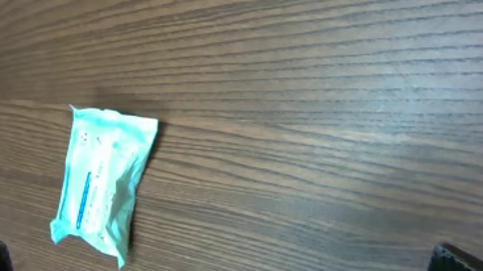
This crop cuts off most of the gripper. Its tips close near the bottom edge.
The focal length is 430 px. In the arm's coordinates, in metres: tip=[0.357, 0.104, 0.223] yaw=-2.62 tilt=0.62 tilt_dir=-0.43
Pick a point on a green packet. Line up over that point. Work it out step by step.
Green packet: at (111, 140)
Going straight down, the gripper lands at: (342, 178)
Gap right in the image ~ -0.189 m
Gap up in the image ~ 0.026 m
Image right, in the arm's axes = (cos(yaw), sin(yaw)) = (cos(-2.62), sin(-2.62)) = (-0.867, -0.498)
Image up, in the arm's axes = (-sin(yaw), cos(yaw)) = (0.498, -0.867)
Move = gap right * image right + gap up * image up = -0.189 * (-0.867, -0.498) + 0.026 * (0.498, -0.867) = (0.177, 0.072) m
Target = tip + move = (0.357, 0.104) + (0.177, 0.072) = (0.534, 0.176) m
Length of the move = sqrt(0.177**2 + 0.072**2) = 0.191 m
Lined up already (within 0.02 m)? 0.191 >= 0.02, so no
